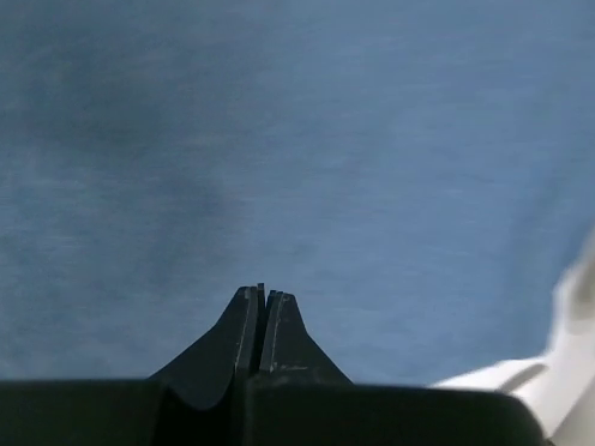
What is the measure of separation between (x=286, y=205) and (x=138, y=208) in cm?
6.9

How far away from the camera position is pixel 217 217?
20.5 centimetres

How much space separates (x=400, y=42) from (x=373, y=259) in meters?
0.120

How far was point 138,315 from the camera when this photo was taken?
206 millimetres

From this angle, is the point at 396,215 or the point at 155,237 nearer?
the point at 155,237

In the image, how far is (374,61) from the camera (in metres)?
0.212

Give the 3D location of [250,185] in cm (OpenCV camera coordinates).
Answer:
(-2.1, -1.6, 20.7)

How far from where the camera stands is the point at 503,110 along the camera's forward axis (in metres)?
0.277

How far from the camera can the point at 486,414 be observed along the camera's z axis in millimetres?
33

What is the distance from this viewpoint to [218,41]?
172mm

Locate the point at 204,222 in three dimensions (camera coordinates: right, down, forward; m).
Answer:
(-0.040, 0.000, 0.203)

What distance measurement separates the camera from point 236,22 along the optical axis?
6.79 inches

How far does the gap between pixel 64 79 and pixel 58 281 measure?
0.254ft

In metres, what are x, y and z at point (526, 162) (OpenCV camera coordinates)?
(0.151, -0.040, 0.316)

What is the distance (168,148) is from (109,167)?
23 mm

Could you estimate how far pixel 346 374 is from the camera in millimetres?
321

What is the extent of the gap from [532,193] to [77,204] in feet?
0.984

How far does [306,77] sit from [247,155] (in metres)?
0.040

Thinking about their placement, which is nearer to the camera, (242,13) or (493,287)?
(242,13)

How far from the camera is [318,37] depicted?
0.192 m

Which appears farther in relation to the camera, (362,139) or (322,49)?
(362,139)

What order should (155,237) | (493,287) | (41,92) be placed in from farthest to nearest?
(493,287) → (155,237) → (41,92)

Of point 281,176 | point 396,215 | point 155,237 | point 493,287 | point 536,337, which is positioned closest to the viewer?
point 155,237
